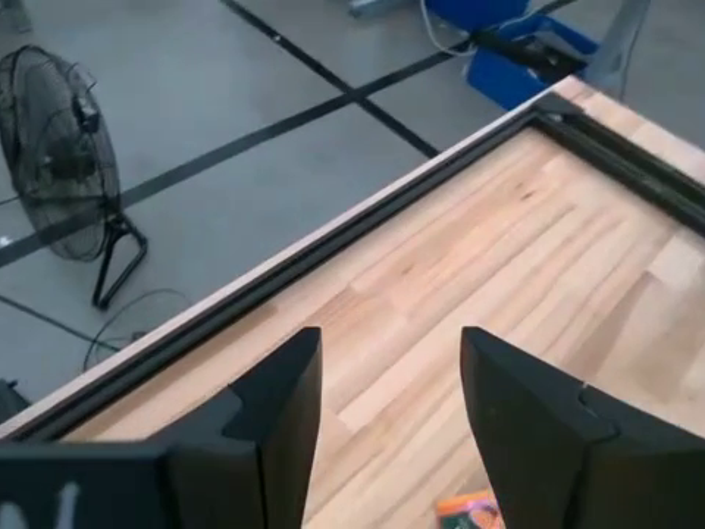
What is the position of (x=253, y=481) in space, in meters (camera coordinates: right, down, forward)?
(-0.012, 0.025, 0.055)

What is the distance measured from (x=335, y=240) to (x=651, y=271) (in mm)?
382

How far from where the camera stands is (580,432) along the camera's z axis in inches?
2.38

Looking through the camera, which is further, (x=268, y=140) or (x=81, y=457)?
(x=268, y=140)

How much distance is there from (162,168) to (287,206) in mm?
489

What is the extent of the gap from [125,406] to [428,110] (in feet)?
6.589

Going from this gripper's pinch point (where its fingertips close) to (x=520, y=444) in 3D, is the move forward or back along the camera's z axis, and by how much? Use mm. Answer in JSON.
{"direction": "back", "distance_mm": 34}

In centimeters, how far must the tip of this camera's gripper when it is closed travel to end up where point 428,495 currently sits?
33.1

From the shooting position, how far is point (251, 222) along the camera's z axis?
163.6 centimetres

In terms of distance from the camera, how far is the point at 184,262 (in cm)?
150.1

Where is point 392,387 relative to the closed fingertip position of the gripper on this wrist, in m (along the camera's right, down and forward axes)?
(0.028, 0.094, 0.333)

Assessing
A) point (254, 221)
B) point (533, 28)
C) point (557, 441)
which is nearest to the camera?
point (557, 441)

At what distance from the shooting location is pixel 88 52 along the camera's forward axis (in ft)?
6.938

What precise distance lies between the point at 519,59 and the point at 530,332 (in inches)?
80.60

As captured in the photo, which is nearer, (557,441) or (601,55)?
(557,441)

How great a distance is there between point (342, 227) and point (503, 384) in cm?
45.9

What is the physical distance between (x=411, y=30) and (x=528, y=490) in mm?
2846

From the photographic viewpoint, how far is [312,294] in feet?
1.617

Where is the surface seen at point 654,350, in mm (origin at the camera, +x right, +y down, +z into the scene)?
(320, 91, 501)

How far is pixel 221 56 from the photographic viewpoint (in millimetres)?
2216

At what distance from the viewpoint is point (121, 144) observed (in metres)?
1.788

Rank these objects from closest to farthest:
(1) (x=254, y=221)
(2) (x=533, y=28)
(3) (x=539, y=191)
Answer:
(3) (x=539, y=191), (1) (x=254, y=221), (2) (x=533, y=28)

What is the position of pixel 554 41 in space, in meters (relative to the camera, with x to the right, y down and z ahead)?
(0.999, -1.102, 2.352)

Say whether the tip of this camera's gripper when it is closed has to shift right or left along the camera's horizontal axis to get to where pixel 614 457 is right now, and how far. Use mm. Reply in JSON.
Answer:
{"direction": "right", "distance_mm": 20}

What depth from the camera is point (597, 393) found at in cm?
7.1

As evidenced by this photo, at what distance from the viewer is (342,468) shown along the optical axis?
1.294ft

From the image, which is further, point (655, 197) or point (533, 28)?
point (533, 28)
